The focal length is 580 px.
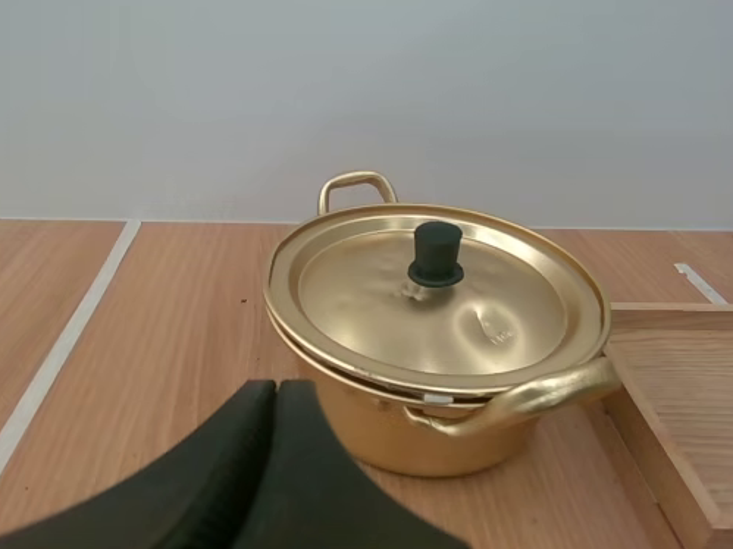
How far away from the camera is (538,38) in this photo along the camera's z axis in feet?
1.39

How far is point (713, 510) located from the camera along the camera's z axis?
0.807ft

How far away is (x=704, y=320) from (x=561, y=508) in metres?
0.18

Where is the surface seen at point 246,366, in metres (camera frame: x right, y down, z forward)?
(-0.071, 0.054, 0.337)

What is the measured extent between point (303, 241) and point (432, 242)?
0.263ft

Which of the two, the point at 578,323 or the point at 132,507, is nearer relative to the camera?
the point at 132,507

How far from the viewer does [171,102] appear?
430mm

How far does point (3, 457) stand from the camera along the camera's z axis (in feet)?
0.89

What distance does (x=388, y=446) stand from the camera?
0.26m

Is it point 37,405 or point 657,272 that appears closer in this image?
point 37,405

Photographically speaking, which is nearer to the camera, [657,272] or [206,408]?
[206,408]

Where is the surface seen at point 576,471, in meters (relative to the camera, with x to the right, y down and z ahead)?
(0.102, 0.097, 0.288)

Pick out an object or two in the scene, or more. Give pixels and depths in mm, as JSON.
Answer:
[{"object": "pot", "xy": [441, 413], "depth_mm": 230}]

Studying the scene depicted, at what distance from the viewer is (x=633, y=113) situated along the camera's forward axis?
46.0 cm

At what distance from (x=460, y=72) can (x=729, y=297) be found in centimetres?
25.9

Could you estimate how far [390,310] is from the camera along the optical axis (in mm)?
268

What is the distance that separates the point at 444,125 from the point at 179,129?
20.9 cm

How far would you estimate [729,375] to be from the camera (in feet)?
1.13
